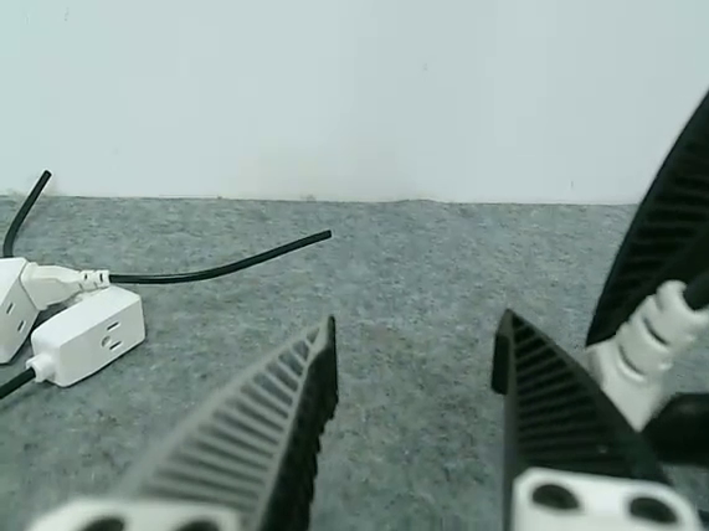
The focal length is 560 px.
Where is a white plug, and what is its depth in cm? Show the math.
Location: (101, 325)
Edge pixels: (67, 308), (105, 365)
Apparent span = sqrt((105 - 67)**2 + (365 - 308)**2) = 69 px
True span ~ 3.4 cm
Depth = focal length * true span / apparent span = 560 * 3.4 / 69 = 27.6 cm
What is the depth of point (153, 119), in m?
0.414
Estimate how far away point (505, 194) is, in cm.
56.1
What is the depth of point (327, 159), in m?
0.485
